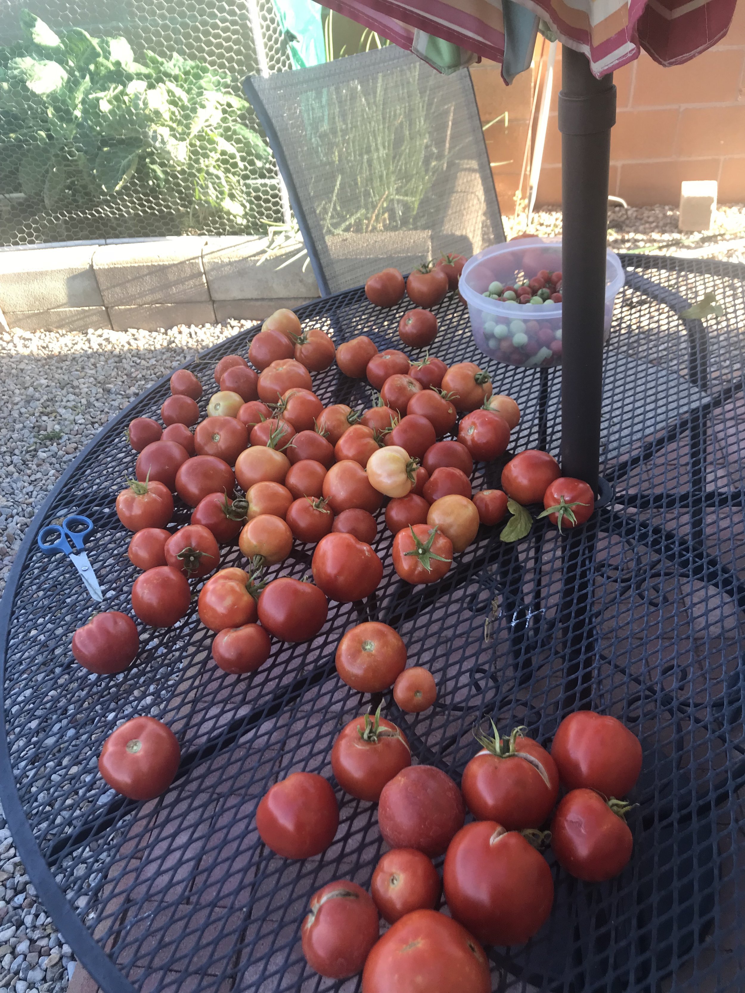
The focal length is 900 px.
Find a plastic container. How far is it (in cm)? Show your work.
Location: (524, 319)
Opposite edges: (470, 315), (623, 277)
Span in pixels = sqrt((623 - 470)^2 + (315 - 277)^2) = 158 px
Physical span ≈ 23.0 cm
Depth = focal length * physical span / span in pixels = 900 * 23.0 / 158 = 131.0 cm
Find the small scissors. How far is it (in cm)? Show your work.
Location: (74, 552)
Opposite edges: (57, 524), (102, 599)
Span in pixels = sqrt((102 - 57)^2 + (599 - 524)^2) = 87 px
Physical span ≈ 10.5 cm
Depth = focal length * physical span / span in pixels = 900 * 10.5 / 87 = 108.6 cm
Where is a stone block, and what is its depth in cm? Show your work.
Location: (152, 272)
Opposite edges: (95, 274), (203, 270)
Span in pixels = sqrt((203 - 95)^2 + (274 - 270)^2) = 108 px
Physical span ≈ 33.9 cm
Depth = focal length * physical span / span in pixels = 900 * 33.9 / 108 = 282.5 cm
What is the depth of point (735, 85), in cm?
270.6
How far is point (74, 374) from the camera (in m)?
2.741
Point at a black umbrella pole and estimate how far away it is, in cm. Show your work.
Location: (582, 256)
Opposite edges: (582, 54), (582, 479)
Span in pixels = 479 - 54 = 425 px
Physical span ≈ 42.2 cm
Depth = focal length * physical span / span in pixels = 900 * 42.2 / 425 = 89.4 cm
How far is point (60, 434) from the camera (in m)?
2.482
